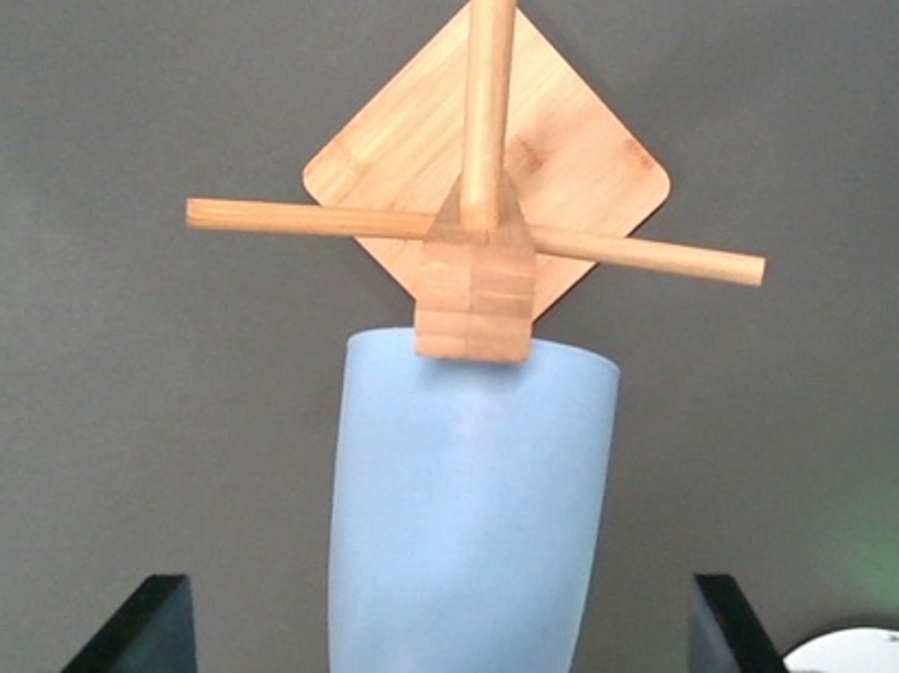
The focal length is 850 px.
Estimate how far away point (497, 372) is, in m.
0.20
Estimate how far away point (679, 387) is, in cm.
53.8
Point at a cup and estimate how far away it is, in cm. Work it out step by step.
Position in the image: (471, 462)
Opposite edges: (330, 545), (589, 574)
Size in pixels = √((589 − 330)² + (574 − 545)²) = 261 px
Physical size ≈ 6.7 cm
Depth = focal length × physical size / size in pixels = 850 × 6.7 / 261 = 21.8 cm
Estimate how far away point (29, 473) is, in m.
0.55
